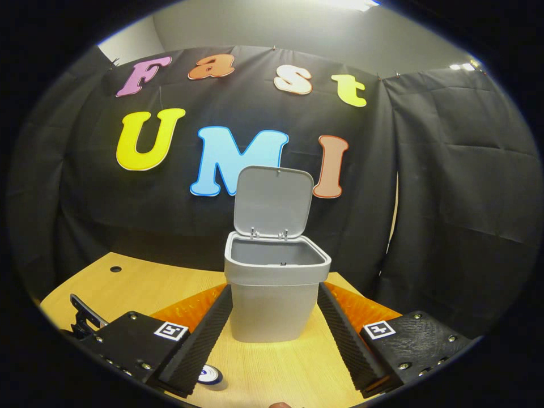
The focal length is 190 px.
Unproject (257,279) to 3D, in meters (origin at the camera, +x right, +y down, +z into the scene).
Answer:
(-0.025, 0.145, 0.279)

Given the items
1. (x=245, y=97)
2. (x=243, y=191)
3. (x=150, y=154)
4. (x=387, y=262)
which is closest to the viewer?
(x=243, y=191)

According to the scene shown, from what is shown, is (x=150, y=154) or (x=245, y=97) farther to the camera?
(x=245, y=97)

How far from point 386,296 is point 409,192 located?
59.8 cm

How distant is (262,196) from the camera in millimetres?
442

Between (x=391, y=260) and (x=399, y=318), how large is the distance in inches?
33.15

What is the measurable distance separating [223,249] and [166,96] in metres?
0.801

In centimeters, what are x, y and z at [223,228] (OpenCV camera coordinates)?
(-18.8, 10.7, 67.0)

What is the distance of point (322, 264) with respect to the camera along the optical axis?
30.1 centimetres

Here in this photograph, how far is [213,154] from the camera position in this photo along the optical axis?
616mm

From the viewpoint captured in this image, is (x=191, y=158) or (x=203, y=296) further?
(x=191, y=158)

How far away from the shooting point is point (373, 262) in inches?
31.07

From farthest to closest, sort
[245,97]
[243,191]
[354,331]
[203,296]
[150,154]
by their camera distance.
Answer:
[245,97]
[150,154]
[243,191]
[203,296]
[354,331]

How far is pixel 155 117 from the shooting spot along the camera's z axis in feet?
1.804

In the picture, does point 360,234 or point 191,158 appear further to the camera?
point 360,234

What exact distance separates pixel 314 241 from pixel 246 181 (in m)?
0.502

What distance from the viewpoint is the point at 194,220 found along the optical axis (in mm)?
646

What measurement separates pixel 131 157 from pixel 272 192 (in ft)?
1.991

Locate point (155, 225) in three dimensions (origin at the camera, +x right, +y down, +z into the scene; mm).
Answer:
(-476, 94, 619)

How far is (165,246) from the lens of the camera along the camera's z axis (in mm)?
648

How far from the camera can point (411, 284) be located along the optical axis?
22.10 inches

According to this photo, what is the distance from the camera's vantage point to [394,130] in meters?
0.701

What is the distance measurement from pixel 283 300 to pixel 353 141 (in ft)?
2.576
